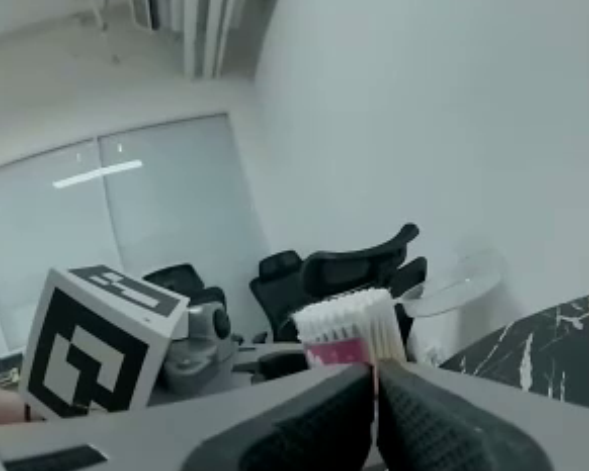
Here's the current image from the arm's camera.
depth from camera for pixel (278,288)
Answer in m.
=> 2.31 m
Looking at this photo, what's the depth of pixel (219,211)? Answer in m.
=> 2.53 m
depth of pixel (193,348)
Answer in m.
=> 0.16 m
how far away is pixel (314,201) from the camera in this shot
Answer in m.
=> 2.00 m
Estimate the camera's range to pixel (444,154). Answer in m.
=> 0.88 m
